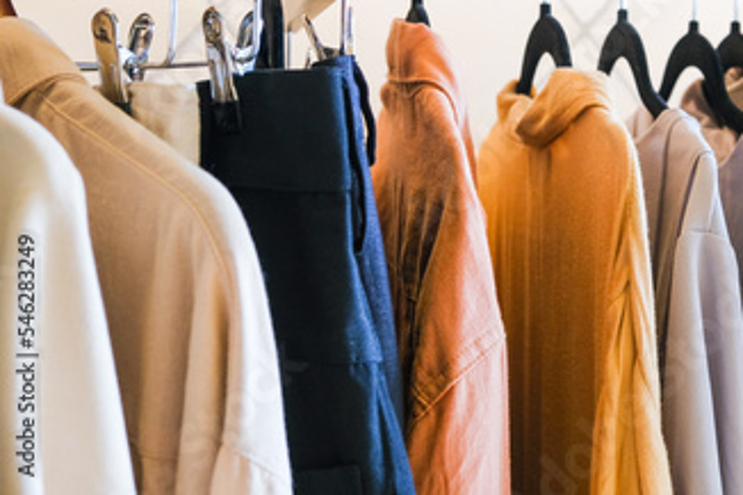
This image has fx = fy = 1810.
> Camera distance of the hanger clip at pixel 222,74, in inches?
37.2
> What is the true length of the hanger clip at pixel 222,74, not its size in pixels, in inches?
2.6
